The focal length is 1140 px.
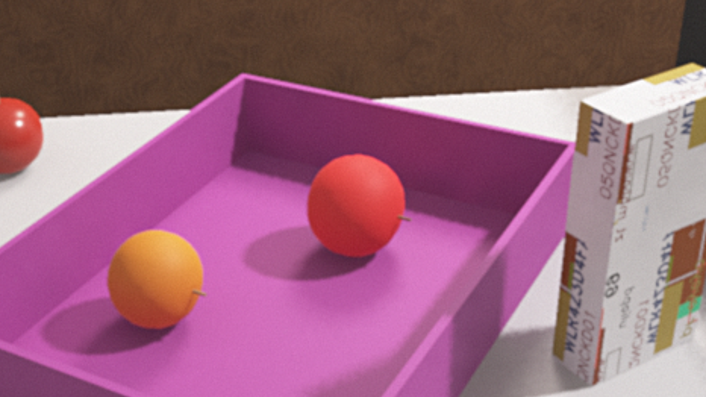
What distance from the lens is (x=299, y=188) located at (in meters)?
0.964

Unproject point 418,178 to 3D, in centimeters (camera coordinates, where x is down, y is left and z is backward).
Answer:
(-1.7, -5.4, -95.3)

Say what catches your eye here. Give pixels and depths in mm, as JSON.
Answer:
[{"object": "box", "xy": [641, 218], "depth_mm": 698}]

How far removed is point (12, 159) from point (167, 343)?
283 millimetres

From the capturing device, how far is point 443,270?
2.814 feet

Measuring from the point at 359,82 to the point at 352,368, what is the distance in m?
0.771

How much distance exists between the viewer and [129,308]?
76.0cm

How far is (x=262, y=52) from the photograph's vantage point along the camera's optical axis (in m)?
1.444

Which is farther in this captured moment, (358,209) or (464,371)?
(358,209)

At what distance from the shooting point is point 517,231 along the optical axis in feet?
2.536

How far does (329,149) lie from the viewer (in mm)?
982

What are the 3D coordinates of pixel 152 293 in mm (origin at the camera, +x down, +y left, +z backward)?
(63, 134, -753)

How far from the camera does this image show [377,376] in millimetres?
750

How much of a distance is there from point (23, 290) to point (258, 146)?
11.87 inches

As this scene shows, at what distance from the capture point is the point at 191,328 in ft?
2.605

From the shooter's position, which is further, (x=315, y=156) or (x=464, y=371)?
(x=315, y=156)

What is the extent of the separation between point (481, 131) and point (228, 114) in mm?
220
